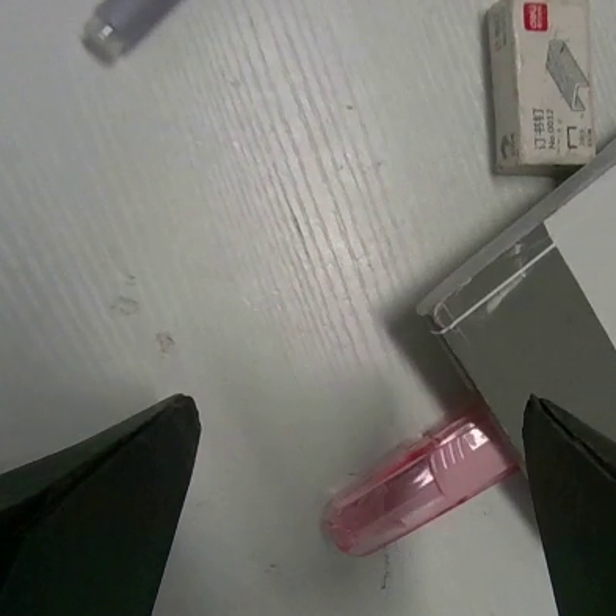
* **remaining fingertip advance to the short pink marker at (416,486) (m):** 0.007
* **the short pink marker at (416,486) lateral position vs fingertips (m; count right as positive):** 0.016
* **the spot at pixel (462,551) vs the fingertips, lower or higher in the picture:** lower
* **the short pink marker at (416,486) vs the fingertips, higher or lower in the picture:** lower
